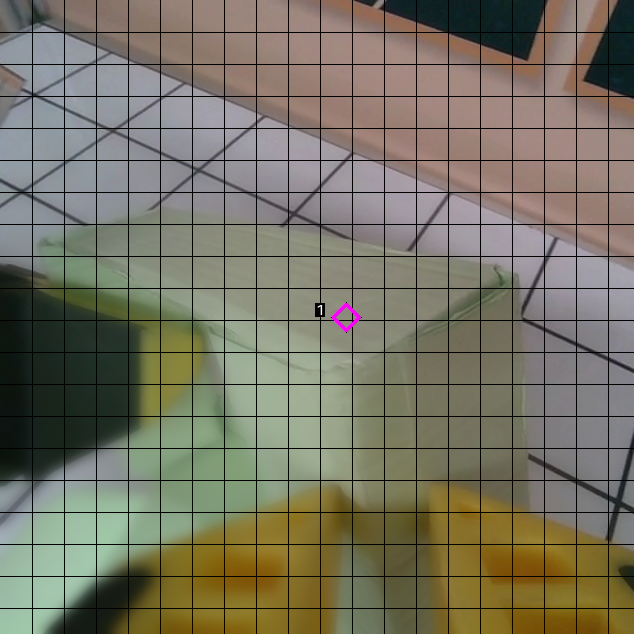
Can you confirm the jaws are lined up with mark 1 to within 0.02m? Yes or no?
no
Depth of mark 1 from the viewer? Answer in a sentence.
That's 0.089m.
